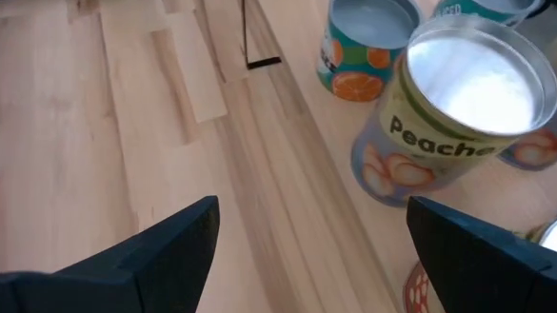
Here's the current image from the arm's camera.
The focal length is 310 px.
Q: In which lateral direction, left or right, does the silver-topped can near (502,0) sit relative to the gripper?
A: right
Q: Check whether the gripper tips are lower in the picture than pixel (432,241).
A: no
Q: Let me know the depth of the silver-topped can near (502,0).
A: 9 inches
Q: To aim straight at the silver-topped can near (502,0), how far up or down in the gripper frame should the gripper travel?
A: up 3 inches
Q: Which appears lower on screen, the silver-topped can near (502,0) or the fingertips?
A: the fingertips
